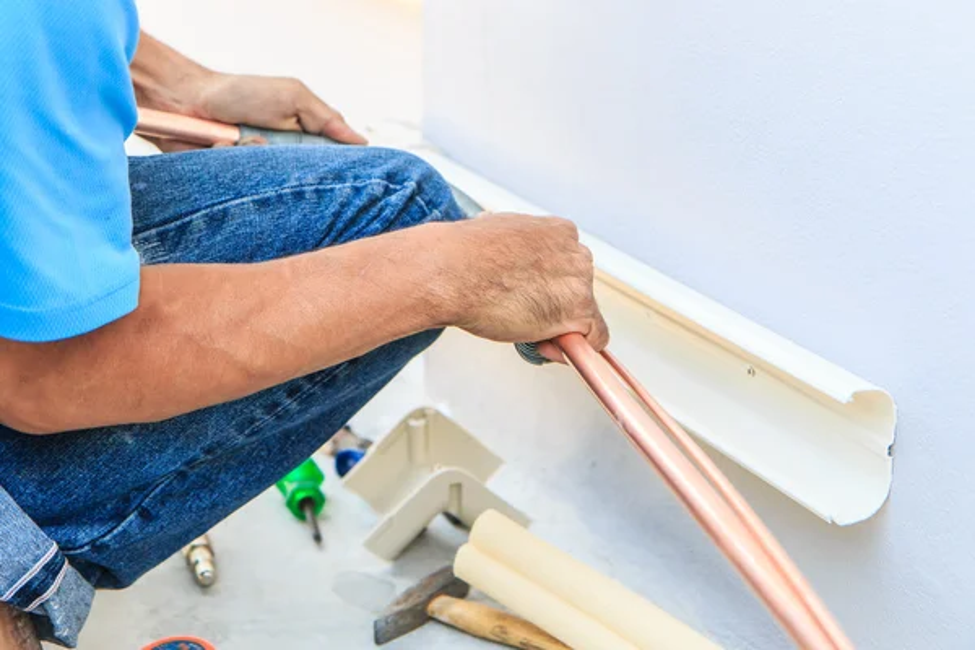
closest to lens, the screwdriver located at [304, 494] or the white conduit cover located at [735, 379] - The white conduit cover.
lens-to-white mounting bracket located at [424, 480] distance - 1.5 m.
